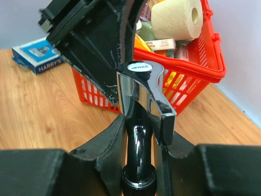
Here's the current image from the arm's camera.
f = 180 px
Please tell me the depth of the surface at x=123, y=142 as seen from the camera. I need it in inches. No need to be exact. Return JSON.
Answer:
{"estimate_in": 5}
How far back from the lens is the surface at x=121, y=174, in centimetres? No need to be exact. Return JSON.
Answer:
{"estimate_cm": 11}
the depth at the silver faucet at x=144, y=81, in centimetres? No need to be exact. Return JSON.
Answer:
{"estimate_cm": 9}
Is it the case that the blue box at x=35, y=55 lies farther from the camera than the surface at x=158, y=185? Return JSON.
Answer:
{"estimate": true}
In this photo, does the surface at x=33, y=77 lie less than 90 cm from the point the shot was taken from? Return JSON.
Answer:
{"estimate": true}
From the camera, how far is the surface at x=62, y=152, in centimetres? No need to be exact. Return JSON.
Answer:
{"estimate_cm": 4}
